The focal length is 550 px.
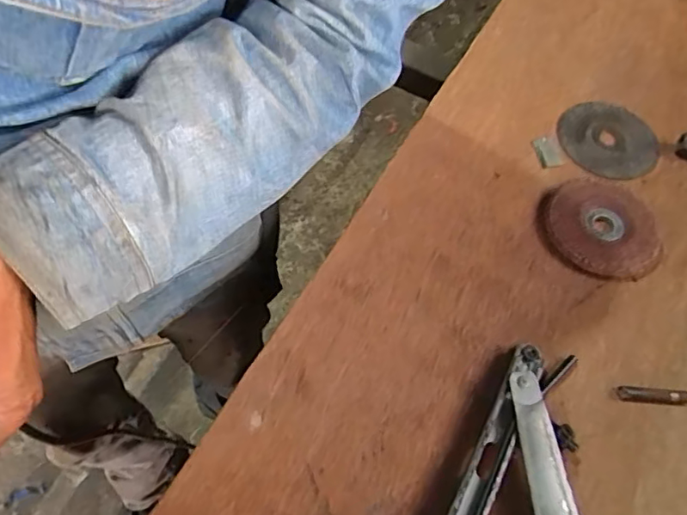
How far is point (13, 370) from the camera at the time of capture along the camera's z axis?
0.257 m

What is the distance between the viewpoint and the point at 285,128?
0.320 metres

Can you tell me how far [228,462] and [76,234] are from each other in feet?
0.530

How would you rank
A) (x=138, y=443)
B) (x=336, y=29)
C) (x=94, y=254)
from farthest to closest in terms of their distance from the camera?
1. (x=138, y=443)
2. (x=336, y=29)
3. (x=94, y=254)

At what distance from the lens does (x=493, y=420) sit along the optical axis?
0.337 metres

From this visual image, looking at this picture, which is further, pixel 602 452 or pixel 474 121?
pixel 474 121

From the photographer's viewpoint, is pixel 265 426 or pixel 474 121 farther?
pixel 474 121

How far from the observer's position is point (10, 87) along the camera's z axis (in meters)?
0.286

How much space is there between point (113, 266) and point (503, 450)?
0.242m

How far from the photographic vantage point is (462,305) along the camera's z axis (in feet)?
1.283

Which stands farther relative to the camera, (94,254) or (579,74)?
(579,74)

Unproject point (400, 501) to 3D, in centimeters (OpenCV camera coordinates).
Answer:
(3.4, 14.3, 32.5)

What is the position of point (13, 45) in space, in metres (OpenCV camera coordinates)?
(-0.143, -0.092, 0.242)

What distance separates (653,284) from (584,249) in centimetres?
5.7

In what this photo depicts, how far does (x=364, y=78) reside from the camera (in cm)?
34.1

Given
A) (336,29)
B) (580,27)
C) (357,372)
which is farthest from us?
(580,27)

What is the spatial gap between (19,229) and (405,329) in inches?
9.32

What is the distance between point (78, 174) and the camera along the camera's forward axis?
26.1 centimetres

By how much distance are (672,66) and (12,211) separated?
580 mm

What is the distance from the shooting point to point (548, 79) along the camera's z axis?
49.6cm

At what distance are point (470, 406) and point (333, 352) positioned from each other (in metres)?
0.096

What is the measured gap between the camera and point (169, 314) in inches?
18.12

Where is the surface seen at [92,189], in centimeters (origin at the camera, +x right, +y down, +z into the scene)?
(-11.8, -3.2, 26.3)
